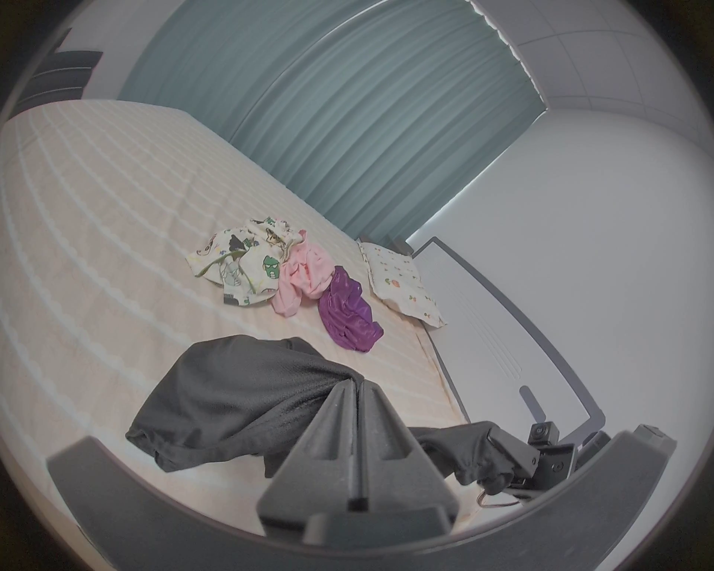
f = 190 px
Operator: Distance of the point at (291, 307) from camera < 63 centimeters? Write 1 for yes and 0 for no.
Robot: 1
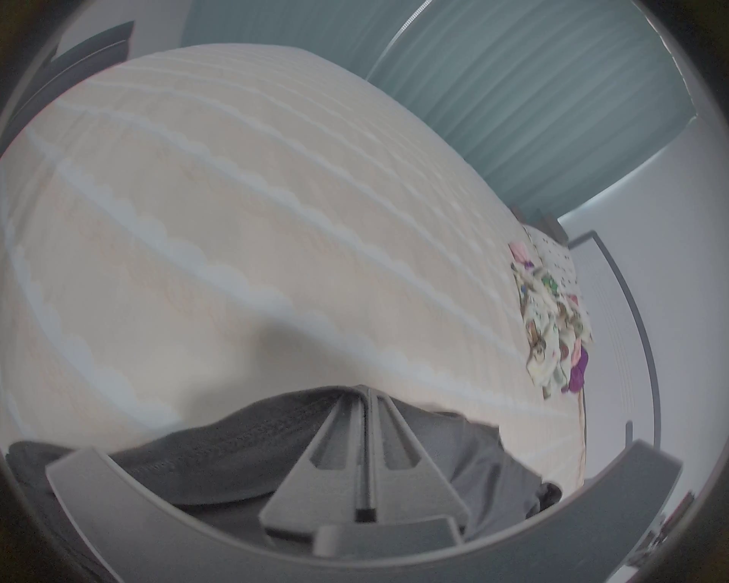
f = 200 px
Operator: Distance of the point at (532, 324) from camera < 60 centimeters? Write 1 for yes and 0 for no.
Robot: 1
